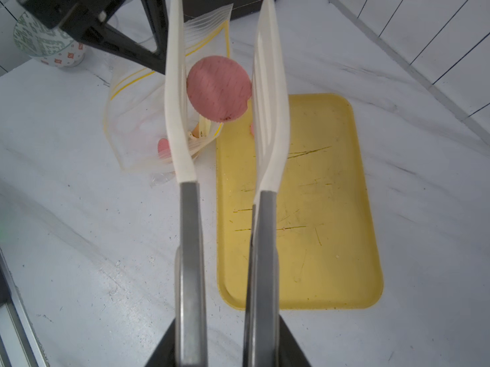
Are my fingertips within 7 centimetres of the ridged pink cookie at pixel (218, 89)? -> no
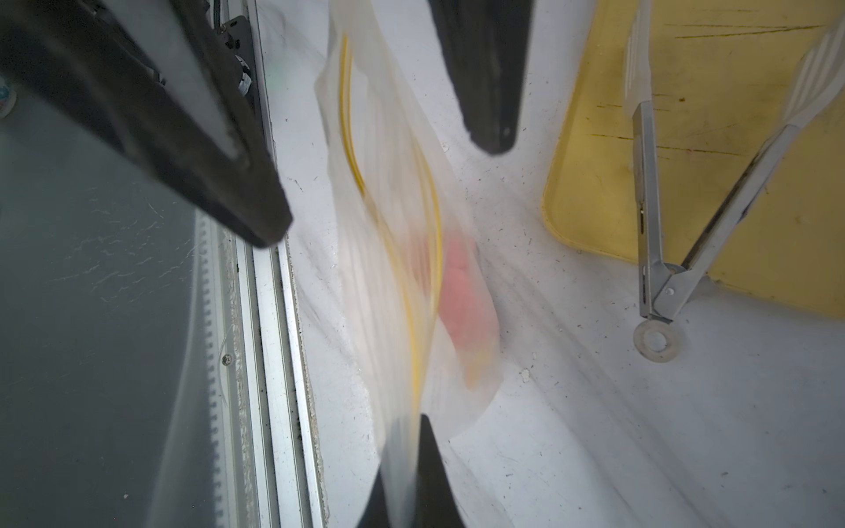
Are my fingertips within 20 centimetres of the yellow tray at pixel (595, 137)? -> no
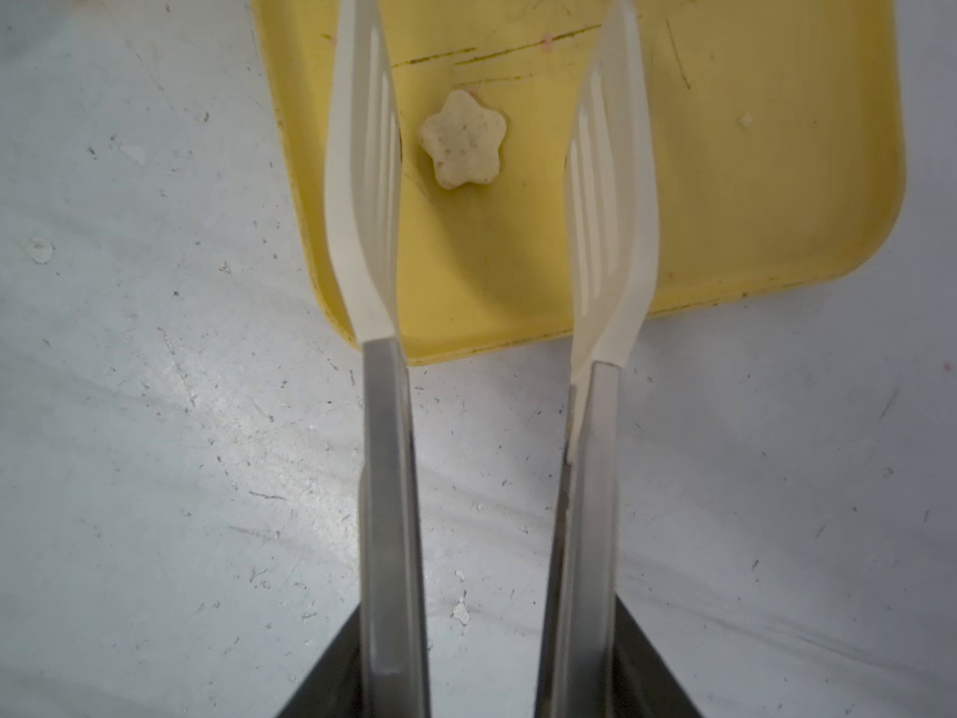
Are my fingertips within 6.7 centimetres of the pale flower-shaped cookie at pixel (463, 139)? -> no
